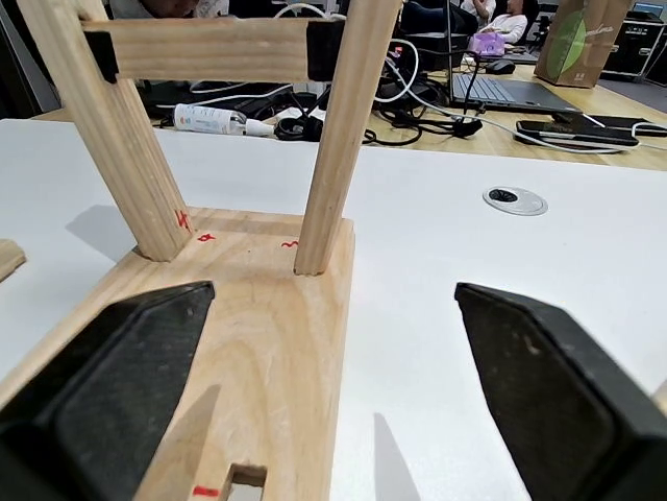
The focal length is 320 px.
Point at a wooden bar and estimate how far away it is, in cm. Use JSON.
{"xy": [371, 20], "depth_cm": 12.2}
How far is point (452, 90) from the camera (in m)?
0.654
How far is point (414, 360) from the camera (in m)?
0.172
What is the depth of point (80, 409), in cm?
5.0
